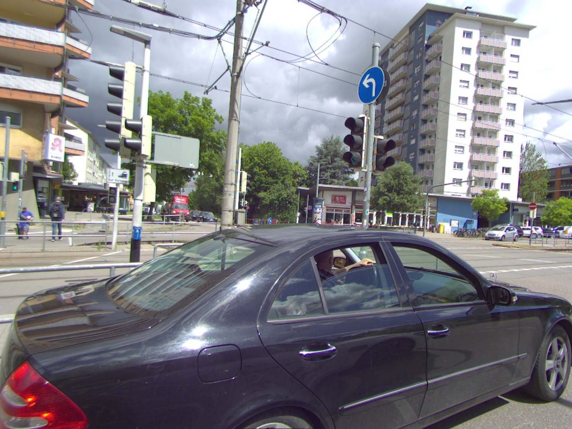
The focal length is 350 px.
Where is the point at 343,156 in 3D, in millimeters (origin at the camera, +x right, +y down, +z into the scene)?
(931, -919, 5781)

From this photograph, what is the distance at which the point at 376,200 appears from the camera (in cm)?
4832

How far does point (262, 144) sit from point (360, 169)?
5756cm

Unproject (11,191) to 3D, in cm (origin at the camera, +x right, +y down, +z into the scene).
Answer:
(-1685, -138, 2135)

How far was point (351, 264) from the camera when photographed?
12.7 feet

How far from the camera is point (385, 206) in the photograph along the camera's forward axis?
4804cm

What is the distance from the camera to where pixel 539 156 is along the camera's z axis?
8022 cm

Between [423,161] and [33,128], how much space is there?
208ft

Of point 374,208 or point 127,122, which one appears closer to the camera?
point 127,122

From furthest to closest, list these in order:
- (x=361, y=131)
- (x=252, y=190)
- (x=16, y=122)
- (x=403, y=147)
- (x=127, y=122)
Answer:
(x=403, y=147)
(x=252, y=190)
(x=16, y=122)
(x=361, y=131)
(x=127, y=122)

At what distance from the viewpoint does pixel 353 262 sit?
384 centimetres

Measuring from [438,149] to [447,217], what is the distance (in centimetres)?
1282

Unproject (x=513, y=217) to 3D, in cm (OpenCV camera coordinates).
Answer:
(3932, 50, 6166)

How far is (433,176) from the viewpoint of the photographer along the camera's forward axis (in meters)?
64.8

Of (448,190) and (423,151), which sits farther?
(423,151)

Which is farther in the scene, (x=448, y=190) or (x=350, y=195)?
(x=448, y=190)

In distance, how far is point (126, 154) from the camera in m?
5.39

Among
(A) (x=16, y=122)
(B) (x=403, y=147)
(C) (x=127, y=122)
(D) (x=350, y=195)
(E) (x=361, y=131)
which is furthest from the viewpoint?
(B) (x=403, y=147)

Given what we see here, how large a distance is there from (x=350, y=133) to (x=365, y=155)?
0.44 metres

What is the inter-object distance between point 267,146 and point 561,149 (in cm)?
4400

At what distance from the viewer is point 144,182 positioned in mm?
5694

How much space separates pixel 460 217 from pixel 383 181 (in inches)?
781

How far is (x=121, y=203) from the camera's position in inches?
1638
